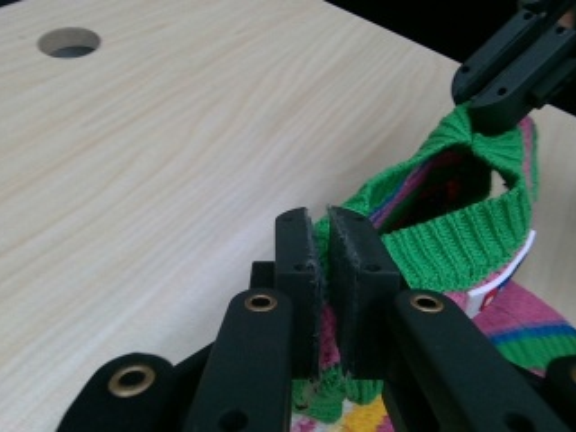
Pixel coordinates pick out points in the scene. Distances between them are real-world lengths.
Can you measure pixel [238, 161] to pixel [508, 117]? 177 millimeters
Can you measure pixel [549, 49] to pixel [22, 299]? 257 millimeters
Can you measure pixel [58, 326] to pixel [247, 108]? 202 millimeters
